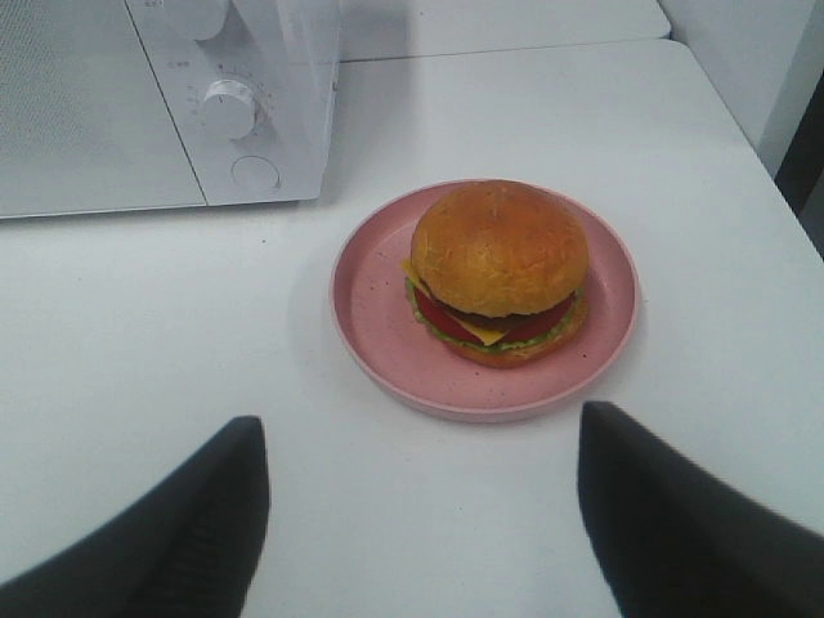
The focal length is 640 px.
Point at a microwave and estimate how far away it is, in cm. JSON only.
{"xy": [142, 103], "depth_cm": 44.6}
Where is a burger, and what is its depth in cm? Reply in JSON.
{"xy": [496, 267], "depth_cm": 34.7}
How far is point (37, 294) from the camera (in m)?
0.49
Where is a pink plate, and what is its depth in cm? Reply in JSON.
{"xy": [393, 348], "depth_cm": 42.6}
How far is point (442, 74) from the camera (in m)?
0.67
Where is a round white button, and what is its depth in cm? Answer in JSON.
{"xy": [255, 174], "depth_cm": 49.4}
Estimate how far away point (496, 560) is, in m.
0.35
